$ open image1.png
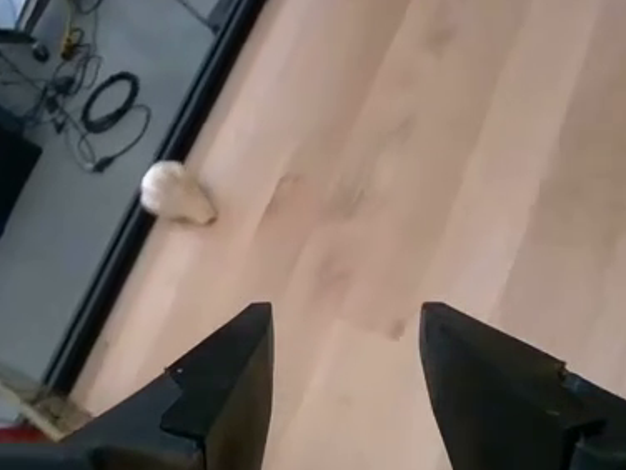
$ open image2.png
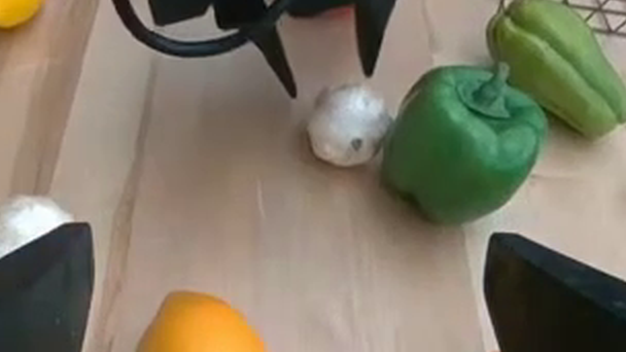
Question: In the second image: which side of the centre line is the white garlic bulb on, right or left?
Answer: Left.

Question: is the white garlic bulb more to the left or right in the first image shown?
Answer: Left.

